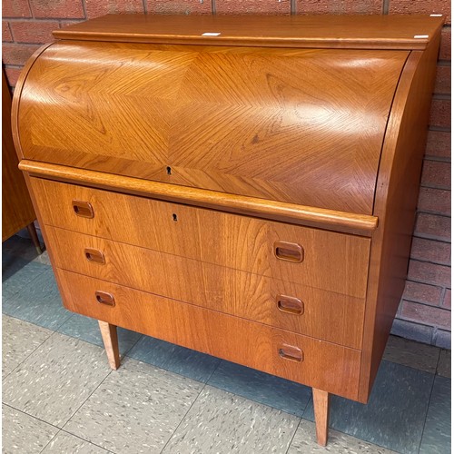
Input: Distance of the desk top surface near column 261, row 31 from the lens?
a. 4.44 m
b. 1.78 m
c. 2.81 m
d. 1.13 m
Output: b
Input: Measure longest side of the desk top surface near column 261, row 31.
a. 3.78 m
b. 0.89 m
c. 1.83 m
Output: b
Input: Along whichever side is longest, how long is the horizontal wooden rail near column 207, row 198?
a. 1.59 m
b. 0.80 m
Output: b
Input: How far is the desk side panel near column 395, row 207 from me, looking through this camera?
a. 2.76 m
b. 1.66 m
Output: b
Input: What is the longest measurement of the curved tambour front near column 215, row 117?
a. 0.81 m
b. 1.25 m
c. 0.52 m
Output: a
Input: How long is the desk side panel near column 395, row 207?
a. 0.49 m
b. 0.81 m
Output: b
